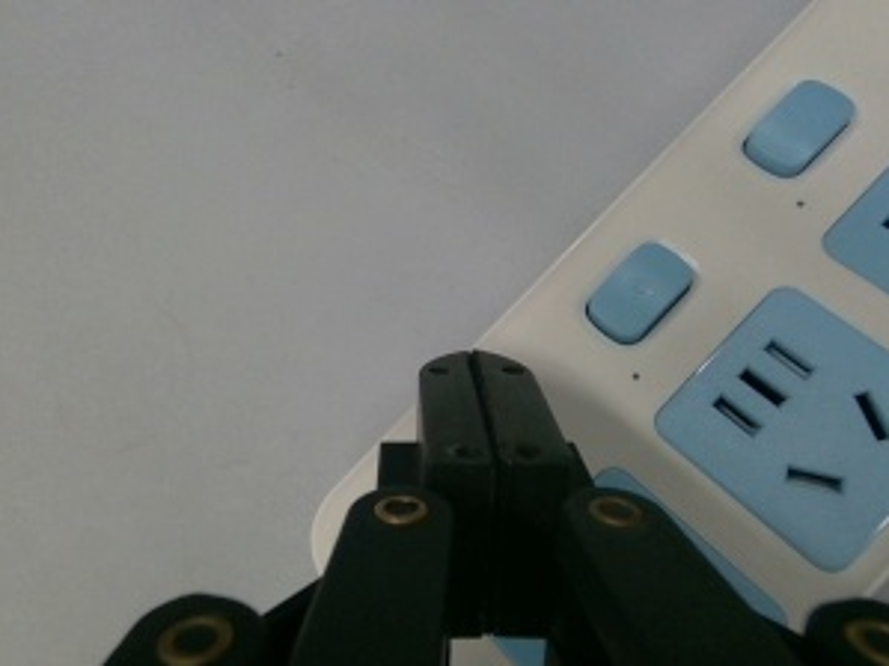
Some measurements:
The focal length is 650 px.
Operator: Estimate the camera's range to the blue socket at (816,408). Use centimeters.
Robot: 10
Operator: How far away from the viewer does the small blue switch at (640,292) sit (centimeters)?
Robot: 11
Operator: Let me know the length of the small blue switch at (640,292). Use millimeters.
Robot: 19
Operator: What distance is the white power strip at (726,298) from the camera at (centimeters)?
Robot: 11
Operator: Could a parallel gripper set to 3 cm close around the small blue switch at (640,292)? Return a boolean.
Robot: true
